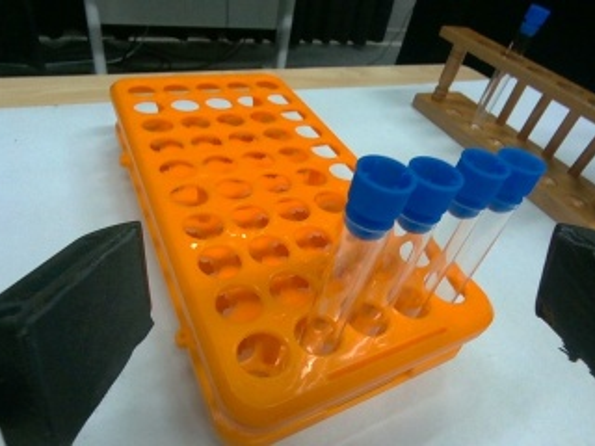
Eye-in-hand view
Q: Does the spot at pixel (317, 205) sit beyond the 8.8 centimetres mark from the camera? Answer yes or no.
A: Yes
